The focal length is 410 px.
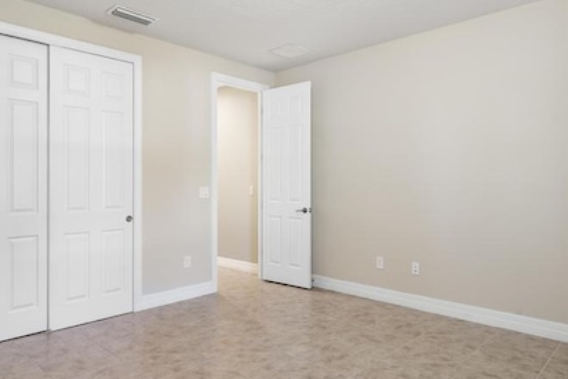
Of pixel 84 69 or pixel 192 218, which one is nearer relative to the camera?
pixel 84 69

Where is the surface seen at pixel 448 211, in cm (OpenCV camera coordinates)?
(158, 21, 389)

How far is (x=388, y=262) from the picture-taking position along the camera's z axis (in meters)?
4.32

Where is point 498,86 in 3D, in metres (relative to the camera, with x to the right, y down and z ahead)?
(1.89, -0.91, 3.60)

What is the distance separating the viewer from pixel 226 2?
3.35m

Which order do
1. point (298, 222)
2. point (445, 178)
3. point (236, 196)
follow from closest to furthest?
1. point (445, 178)
2. point (298, 222)
3. point (236, 196)

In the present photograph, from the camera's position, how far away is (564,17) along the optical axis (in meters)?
3.24

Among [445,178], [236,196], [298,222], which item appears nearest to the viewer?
[445,178]

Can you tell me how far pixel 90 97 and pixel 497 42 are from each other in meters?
3.67

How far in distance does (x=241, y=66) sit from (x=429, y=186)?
266 cm

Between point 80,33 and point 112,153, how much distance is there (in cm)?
109

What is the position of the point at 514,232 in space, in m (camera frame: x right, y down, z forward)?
(1.99, 0.37, 3.50)

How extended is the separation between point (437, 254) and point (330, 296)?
49.9 inches

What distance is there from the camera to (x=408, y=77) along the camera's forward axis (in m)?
4.18

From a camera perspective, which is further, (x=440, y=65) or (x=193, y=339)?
(x=440, y=65)

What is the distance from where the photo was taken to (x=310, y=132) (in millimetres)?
4946

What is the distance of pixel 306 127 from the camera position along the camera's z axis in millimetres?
4826

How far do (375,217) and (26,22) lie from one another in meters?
3.69

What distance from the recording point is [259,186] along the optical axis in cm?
536

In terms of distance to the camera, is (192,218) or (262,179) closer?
(192,218)

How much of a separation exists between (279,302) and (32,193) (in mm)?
2528

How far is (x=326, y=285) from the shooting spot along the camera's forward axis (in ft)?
15.9

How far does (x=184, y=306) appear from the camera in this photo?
4159 millimetres
